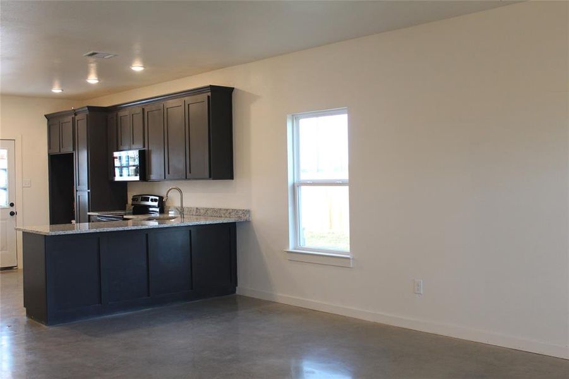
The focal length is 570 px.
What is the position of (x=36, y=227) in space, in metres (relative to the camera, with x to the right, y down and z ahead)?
(-2.45, 0.37, 5.66)

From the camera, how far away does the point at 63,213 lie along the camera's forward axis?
9047 millimetres

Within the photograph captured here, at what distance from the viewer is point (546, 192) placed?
4.17 metres

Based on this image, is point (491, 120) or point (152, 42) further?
point (152, 42)

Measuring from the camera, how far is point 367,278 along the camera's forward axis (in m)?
5.31

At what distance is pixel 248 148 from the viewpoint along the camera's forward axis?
6.42 meters

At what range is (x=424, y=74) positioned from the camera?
4848 mm

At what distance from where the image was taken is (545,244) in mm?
4188

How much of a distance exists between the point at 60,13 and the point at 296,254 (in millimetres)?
3146

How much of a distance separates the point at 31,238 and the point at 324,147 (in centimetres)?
297

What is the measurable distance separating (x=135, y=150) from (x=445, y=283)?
4402mm

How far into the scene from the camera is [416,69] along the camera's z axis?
489 cm

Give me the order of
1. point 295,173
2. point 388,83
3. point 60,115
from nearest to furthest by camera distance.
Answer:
point 388,83 < point 295,173 < point 60,115

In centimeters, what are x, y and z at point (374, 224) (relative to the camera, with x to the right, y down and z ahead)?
(82, 32, 525)

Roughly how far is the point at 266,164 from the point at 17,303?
3096 mm

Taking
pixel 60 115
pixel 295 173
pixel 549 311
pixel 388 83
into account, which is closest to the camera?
pixel 549 311

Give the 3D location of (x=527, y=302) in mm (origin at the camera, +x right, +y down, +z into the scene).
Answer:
(1815, 842, 4281)

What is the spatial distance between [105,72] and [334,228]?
330 centimetres

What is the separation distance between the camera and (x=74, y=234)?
210 inches

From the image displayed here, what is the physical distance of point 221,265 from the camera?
646 centimetres

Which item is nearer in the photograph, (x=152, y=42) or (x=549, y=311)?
(x=549, y=311)

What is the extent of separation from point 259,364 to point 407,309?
1.58m

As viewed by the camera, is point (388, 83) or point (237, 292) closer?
point (388, 83)
